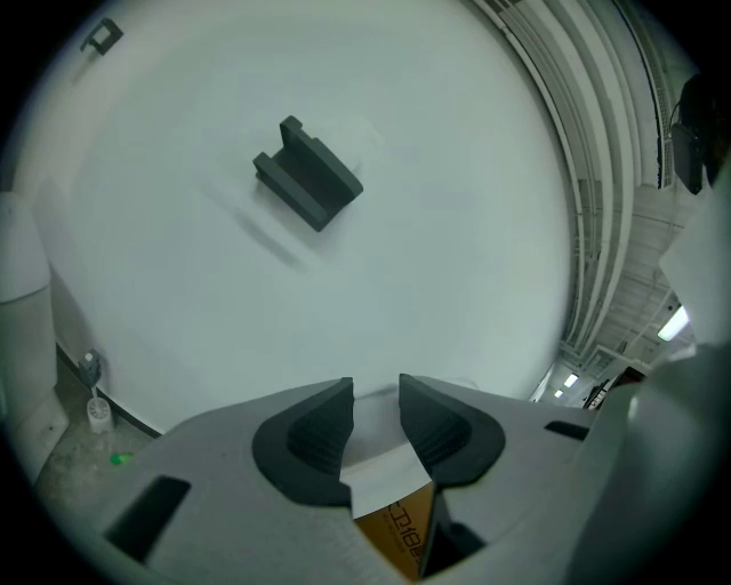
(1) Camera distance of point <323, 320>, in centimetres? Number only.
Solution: 38.3
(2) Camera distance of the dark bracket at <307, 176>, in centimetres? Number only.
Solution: 24.7
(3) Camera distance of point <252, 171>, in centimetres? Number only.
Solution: 24.3
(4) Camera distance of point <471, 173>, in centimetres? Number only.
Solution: 41.1
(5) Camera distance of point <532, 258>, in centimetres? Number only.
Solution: 69.9
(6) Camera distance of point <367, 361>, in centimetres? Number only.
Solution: 46.9
